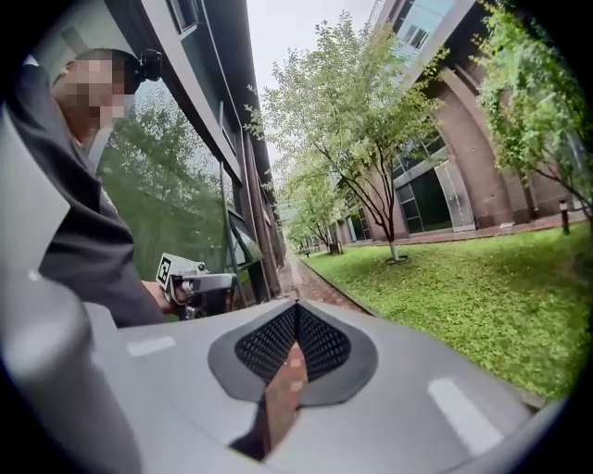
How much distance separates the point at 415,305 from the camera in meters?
1.25

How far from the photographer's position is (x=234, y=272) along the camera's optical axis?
152.9cm

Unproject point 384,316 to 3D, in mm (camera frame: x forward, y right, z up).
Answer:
(1331, 996, -939)

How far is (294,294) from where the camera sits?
9.714 feet

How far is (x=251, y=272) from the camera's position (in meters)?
2.41

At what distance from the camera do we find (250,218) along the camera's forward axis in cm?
251.9

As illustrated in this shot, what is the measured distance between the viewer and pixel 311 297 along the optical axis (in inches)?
102.91

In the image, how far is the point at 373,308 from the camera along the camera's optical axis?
1.55 meters

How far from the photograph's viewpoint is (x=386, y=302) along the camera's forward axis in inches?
61.72

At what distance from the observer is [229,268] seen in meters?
1.44
